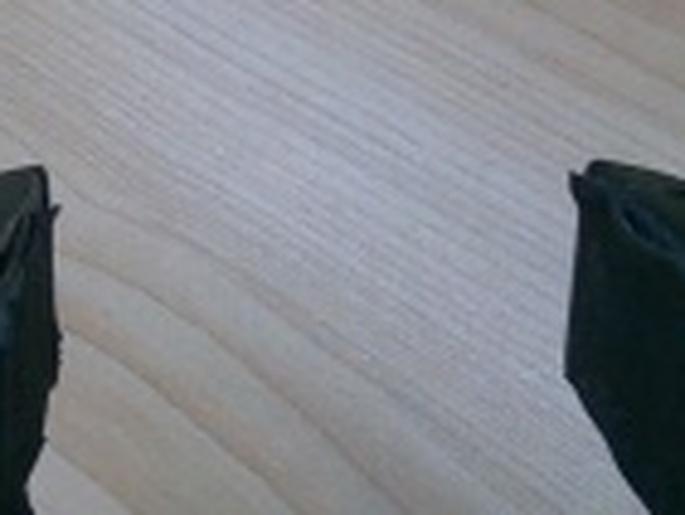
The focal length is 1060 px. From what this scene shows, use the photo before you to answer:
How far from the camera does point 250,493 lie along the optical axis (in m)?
0.182

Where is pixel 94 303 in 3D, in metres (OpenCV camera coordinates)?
(-0.048, 0.009, 0.200)

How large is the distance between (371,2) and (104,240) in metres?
0.079

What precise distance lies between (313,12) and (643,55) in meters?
0.069

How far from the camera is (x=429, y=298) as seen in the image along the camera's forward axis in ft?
0.646

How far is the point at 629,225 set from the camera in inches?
3.65

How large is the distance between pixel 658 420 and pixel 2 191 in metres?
0.060

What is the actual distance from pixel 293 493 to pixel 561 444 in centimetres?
4.5

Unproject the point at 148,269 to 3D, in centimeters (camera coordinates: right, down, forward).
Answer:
(-3.8, 0.2, 20.3)

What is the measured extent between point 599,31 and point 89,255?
0.114 meters

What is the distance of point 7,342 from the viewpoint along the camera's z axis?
76 mm

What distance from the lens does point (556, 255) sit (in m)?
0.200

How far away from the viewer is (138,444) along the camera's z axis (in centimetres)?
18.7

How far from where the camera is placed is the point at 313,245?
0.667 feet

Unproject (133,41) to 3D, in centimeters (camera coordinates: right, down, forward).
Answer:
(-4.7, -4.8, 22.9)

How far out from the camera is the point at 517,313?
195 millimetres

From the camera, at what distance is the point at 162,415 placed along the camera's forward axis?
0.189 m
